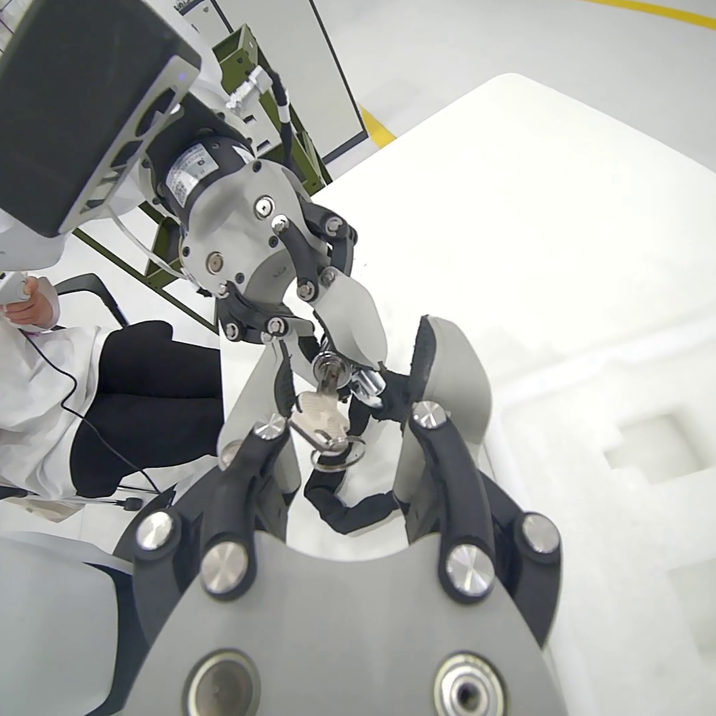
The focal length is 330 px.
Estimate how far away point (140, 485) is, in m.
0.87
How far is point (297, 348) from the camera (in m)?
0.17
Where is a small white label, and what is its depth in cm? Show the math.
Location: (186, 172)
Edge pixels: (171, 193), (207, 152)
Size in pixels = √((207 - 171)² + (193 - 152)²) = 55 px
Actual size ≈ 3.0 cm
Distance = focal length · actual size / size in pixels = 330 · 3.0 / 55 = 18.0 cm
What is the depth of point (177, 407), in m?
0.69
